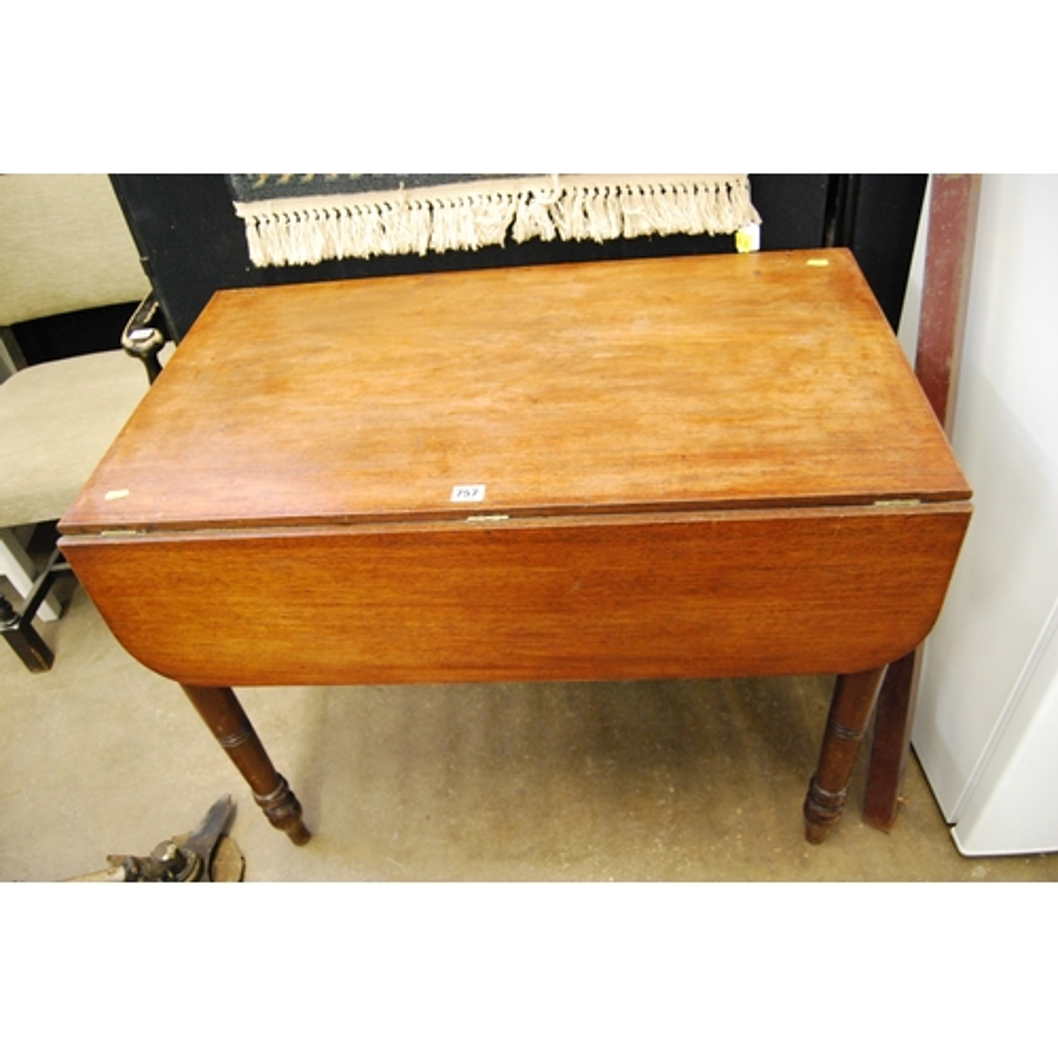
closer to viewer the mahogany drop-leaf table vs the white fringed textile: The mahogany drop-leaf table.
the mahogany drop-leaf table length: 0.99 m.
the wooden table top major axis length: 0.90 m.
